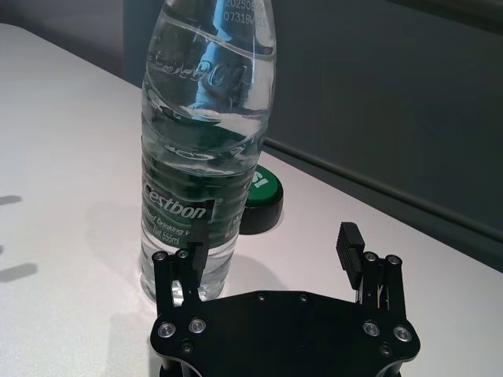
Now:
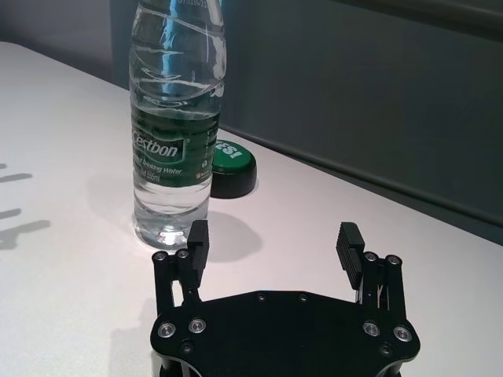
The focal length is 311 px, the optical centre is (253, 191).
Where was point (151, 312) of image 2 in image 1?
out of view
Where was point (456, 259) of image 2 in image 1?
out of view
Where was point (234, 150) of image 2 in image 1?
[259, 177]
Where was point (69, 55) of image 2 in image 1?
[77, 44]
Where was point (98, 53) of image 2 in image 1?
[109, 44]
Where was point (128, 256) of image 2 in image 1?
[131, 319]
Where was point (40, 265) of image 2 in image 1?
[21, 333]
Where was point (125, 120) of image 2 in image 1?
[134, 127]
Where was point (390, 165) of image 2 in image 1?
[417, 181]
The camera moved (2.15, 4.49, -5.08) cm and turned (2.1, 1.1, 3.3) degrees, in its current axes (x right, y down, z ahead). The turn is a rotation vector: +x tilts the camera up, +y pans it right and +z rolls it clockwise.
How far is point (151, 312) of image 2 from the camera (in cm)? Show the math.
Match in image 1: out of view, so can't triangulate
Estimated depth ≈ 21.4 cm
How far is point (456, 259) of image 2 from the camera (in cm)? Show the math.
Match in image 1: out of view, so can't triangulate
Estimated depth ≈ 33.2 cm
